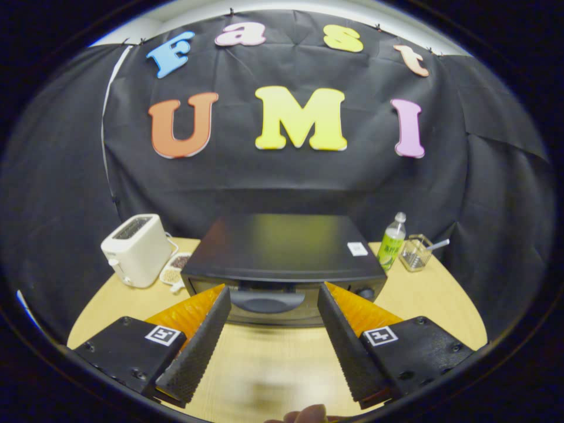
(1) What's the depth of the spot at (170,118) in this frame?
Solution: 610mm
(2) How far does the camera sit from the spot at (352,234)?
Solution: 358mm
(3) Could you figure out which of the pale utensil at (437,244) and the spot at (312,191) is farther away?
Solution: The spot at (312,191)
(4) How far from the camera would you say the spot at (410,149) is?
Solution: 660mm
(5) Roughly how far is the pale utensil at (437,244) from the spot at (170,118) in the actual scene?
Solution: 1080mm
